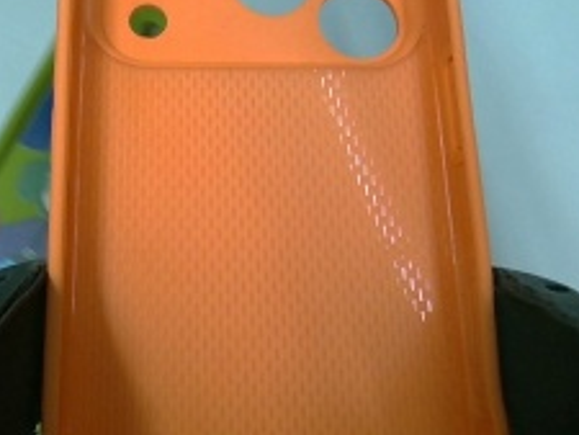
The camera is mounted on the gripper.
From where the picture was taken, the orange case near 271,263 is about 9.5 centimetres away.
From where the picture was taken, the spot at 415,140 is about 10.4 centimetres away.
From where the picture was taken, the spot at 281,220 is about 9.7 centimetres away.
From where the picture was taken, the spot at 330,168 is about 10.0 centimetres away.
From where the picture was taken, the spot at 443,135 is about 10.4 centimetres away.
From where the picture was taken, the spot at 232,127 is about 9.9 centimetres away.
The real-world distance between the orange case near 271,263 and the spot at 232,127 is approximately 2.5 centimetres.
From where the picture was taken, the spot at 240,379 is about 8.9 centimetres away.
